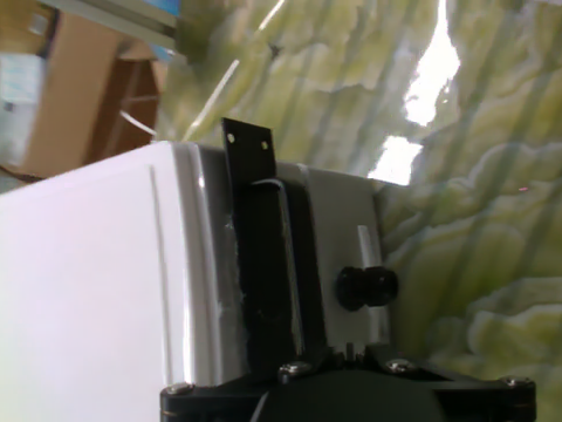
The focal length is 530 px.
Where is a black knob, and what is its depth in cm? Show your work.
Pixel: (367, 286)
Edge pixels: (336, 289), (397, 289)
Apparent size = 397 - 336 = 61 px
Real size ≈ 3.8 cm
Distance = focal length × real size / apparent size = 530 × 3.8 / 61 = 33.0 cm
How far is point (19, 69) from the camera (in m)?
1.33
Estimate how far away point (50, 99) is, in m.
1.35
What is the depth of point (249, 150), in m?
0.28
